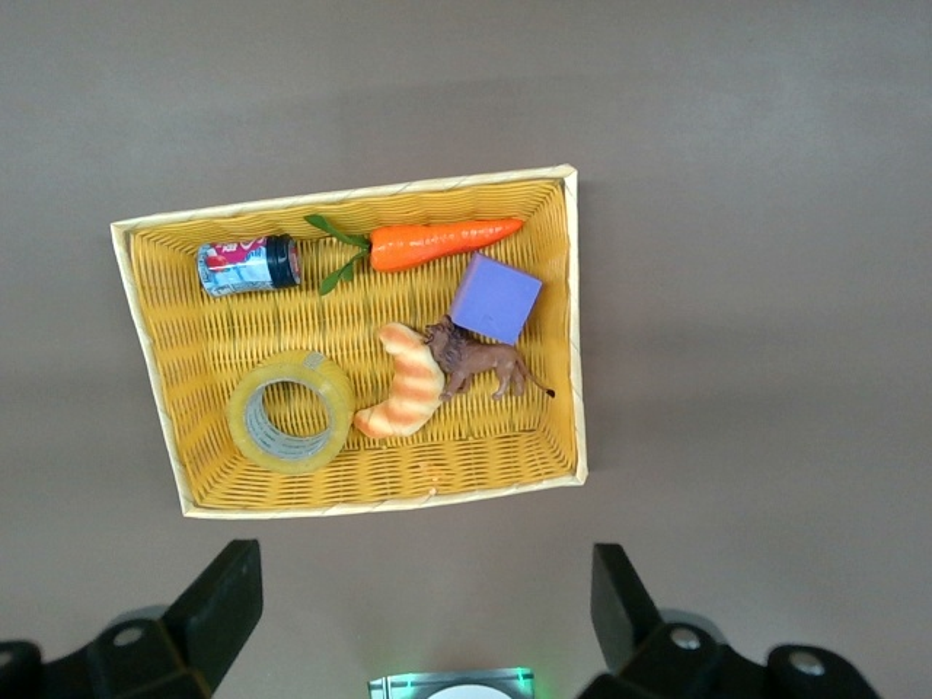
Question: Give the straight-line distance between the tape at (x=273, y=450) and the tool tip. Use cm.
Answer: 41.6cm

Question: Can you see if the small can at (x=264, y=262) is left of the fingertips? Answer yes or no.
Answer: yes

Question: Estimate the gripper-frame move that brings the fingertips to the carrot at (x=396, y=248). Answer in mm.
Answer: left: 51mm, up: 112mm, forward: 356mm

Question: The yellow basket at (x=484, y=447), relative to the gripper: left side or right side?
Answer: right

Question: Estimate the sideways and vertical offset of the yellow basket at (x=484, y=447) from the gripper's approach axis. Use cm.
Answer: right: 2.9cm, down: 8.5cm

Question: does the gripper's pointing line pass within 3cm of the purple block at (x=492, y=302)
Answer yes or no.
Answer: no

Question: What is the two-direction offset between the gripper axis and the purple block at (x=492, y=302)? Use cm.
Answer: right: 3.4cm, up: 6.4cm

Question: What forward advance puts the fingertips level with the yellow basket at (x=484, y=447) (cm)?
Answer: 40.3cm

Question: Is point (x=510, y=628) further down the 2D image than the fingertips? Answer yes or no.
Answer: yes

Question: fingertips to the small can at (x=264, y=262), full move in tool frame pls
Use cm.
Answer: left: 16.4cm, up: 9.9cm, forward: 33.9cm

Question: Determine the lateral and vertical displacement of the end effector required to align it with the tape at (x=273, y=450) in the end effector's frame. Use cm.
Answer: left: 17.4cm, down: 7.8cm

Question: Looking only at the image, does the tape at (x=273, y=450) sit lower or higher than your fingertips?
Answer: higher

